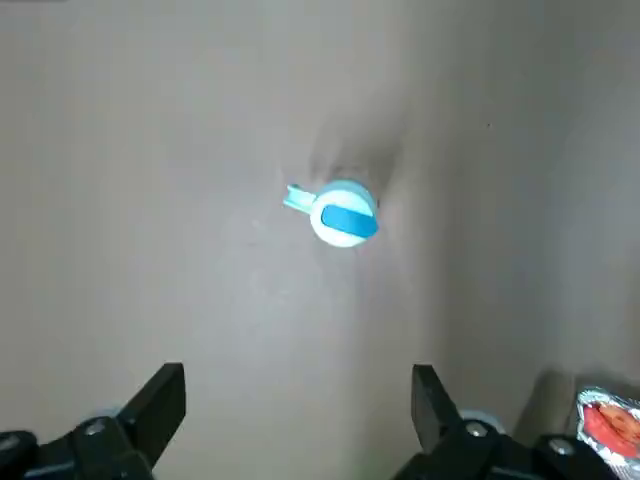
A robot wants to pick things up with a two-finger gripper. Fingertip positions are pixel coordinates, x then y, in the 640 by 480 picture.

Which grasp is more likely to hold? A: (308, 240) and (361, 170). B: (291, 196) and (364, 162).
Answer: A

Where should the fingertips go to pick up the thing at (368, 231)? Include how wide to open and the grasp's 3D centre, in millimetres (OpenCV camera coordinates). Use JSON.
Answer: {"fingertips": [[304, 202], [388, 222]], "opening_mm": 87, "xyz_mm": [24, -34, 390]}

